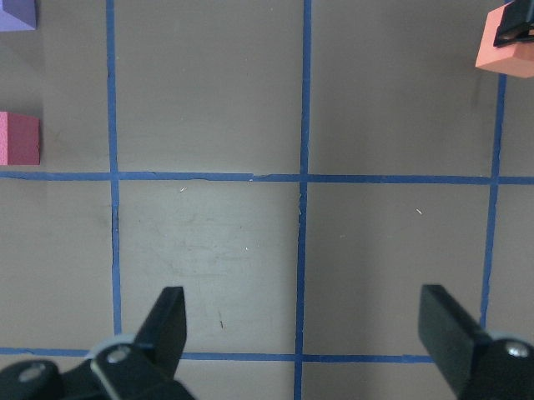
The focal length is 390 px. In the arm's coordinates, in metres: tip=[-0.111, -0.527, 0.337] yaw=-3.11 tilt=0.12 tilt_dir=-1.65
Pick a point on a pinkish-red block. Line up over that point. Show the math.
Pinkish-red block: at (19, 129)
Spot straight below the gripper: (285, 207)
Gap right in the picture ≈ -0.311 m
Gap up in the picture ≈ 0.101 m
Picture right, in the arm's axes = (cos(yaw), sin(yaw)) = (cos(-3.11), sin(-3.11)) = (-1.000, -0.032)
Picture up, in the arm's axes = (-sin(yaw), cos(yaw)) = (0.032, -1.000)
Move = gap right · picture right + gap up · picture up = -0.311 · (-1.000, -0.032) + 0.101 · (0.032, -1.000) = (0.314, -0.091) m
Target = tip + move = (-0.111, -0.527) + (0.314, -0.091) = (0.203, -0.618) m
Length of the move = √(0.314² + (-0.091)²) = 0.327 m
Already lined up (within 0.02 m)? 0.327 ≥ 0.02, so no
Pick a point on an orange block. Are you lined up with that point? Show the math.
Orange block: at (512, 60)
Spot straight below the gripper: (285, 207)
Gap right in the picture ≈ 0.222 m
Gap up in the picture ≈ 0.151 m
Picture right, in the arm's axes = (cos(yaw), sin(yaw)) = (cos(-3.11), sin(-3.11)) = (-1.000, -0.032)
Picture up, in the arm's axes = (-sin(yaw), cos(yaw)) = (0.032, -1.000)
Move = gap right · picture right + gap up · picture up = 0.222 · (-1.000, -0.032) + 0.151 · (0.032, -1.000) = (-0.217, -0.158) m
Target = tip + move = (-0.111, -0.527) + (-0.217, -0.158) = (-0.328, -0.685) m
Length of the move = √((-0.217)² + (-0.158)²) = 0.268 m
Lined up (within 0.02 m)? 0.268 ≥ 0.02, so no
